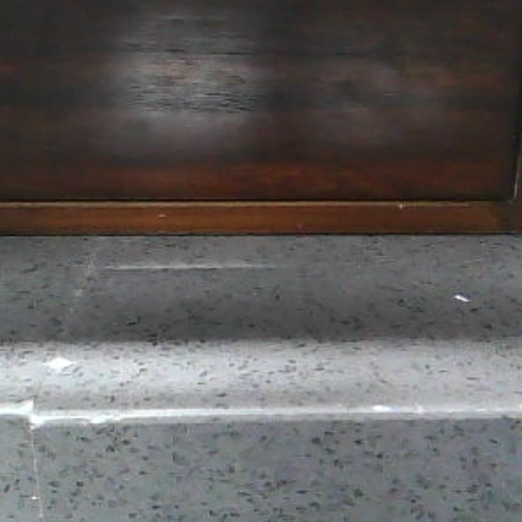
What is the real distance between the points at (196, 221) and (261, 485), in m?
0.130
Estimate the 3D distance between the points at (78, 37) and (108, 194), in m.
0.061
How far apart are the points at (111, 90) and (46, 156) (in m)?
0.037
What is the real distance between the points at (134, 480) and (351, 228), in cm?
14.1
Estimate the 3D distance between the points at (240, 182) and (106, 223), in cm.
5.5
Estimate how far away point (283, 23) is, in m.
0.317
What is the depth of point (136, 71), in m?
0.322
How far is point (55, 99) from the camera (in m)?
0.325
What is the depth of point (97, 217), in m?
0.343
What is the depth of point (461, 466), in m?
0.243
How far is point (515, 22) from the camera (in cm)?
31.8
